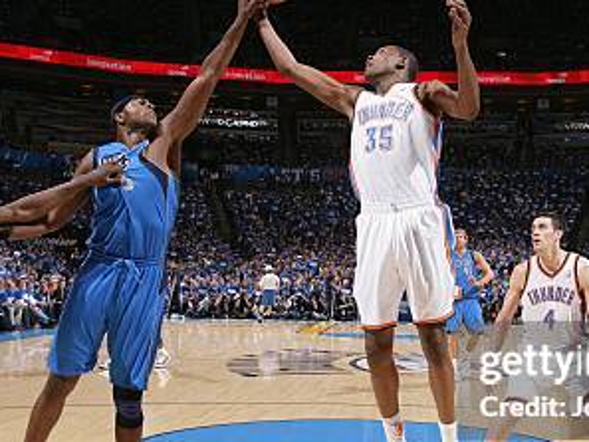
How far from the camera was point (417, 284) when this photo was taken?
416cm

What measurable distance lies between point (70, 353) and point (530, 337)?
3.05 m

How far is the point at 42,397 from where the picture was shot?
4059mm

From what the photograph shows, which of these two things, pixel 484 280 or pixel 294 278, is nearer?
pixel 484 280

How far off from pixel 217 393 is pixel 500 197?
23.4 metres

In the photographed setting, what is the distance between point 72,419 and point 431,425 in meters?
3.21

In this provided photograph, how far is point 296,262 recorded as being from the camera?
27.1 meters

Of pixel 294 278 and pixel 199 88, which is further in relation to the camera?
pixel 294 278

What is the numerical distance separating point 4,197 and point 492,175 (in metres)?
17.6

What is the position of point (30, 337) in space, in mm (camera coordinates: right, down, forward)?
(-5289, 2362, 17365)

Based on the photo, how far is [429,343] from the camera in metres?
4.20

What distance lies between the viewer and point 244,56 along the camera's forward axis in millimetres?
32185

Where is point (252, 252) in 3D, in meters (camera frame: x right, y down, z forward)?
(-1.41, 1.09, 29.16)

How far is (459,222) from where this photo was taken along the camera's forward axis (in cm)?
2946

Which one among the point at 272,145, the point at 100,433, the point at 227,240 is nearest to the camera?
the point at 100,433

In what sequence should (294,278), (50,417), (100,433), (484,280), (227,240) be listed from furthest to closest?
(227,240) → (294,278) → (484,280) → (100,433) → (50,417)

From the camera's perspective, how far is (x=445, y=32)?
1348 inches

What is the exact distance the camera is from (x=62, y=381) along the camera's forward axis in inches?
158

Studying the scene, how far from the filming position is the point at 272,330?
780 inches

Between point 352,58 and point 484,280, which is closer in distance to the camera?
point 484,280

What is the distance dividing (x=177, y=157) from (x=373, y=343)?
1354 mm

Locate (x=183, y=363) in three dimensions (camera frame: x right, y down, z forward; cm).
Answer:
(-161, 208, 1240)

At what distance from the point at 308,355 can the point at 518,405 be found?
857 cm
